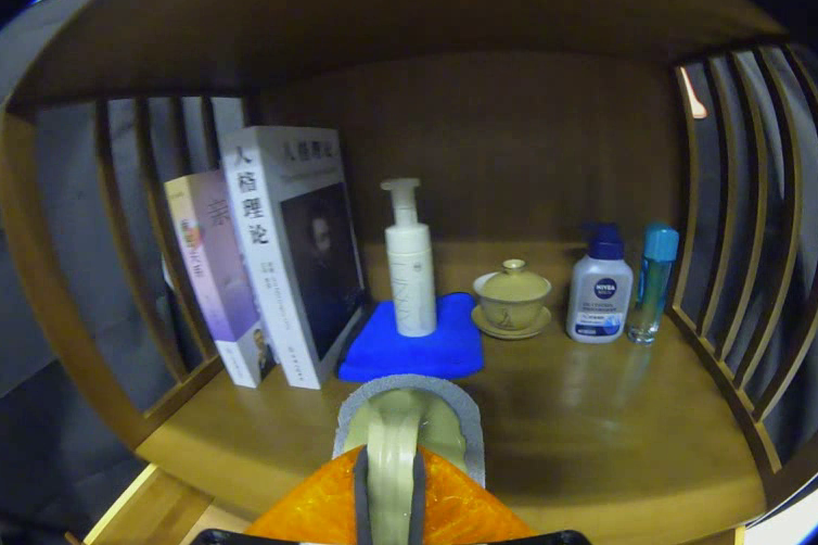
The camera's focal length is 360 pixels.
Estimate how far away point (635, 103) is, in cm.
26.6
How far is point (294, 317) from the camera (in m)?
0.291
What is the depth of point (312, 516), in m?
0.082
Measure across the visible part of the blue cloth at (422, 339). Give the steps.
Real span ~ 12.7 cm
Edge pixels: (350, 347), (478, 333)
Span in pixels = sqrt((478 - 350)**2 + (347 - 333)**2) = 129 px
